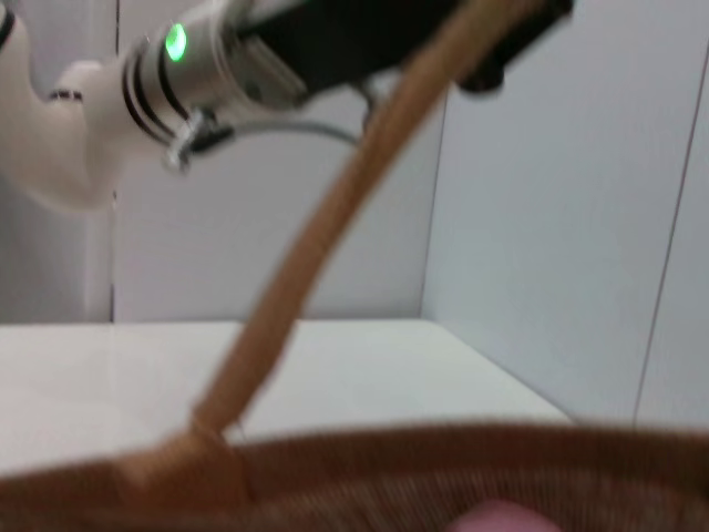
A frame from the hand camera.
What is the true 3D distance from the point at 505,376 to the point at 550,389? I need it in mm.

69

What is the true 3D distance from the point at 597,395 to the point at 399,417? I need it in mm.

184

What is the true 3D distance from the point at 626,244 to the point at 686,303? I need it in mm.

80

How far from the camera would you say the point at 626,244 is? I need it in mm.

590

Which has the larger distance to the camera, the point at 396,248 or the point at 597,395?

point at 396,248

